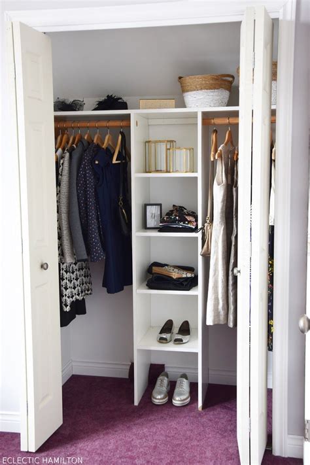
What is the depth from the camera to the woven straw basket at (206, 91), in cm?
314.6
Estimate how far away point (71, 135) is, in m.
3.406
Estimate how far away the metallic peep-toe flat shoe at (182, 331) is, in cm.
344.3
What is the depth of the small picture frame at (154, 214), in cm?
346.1
